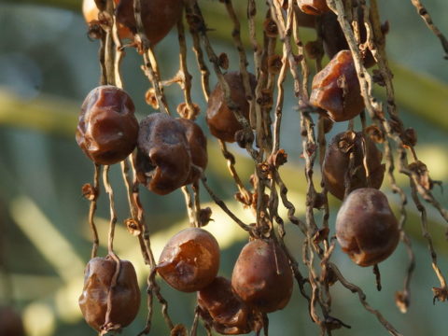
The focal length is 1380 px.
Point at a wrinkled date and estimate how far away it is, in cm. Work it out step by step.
Position in the image: (162, 154)
Endpoints: (160, 113), (164, 194)
Span in pixels = sqrt((164 - 160)^2 + (194 - 113)^2) = 81 px
Actual span ≈ 2.1 cm
Depth = focal length * actual span / span in pixels = 1380 * 2.1 / 81 = 35.8 cm
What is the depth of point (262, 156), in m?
0.368
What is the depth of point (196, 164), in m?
0.381
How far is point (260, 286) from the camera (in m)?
0.353
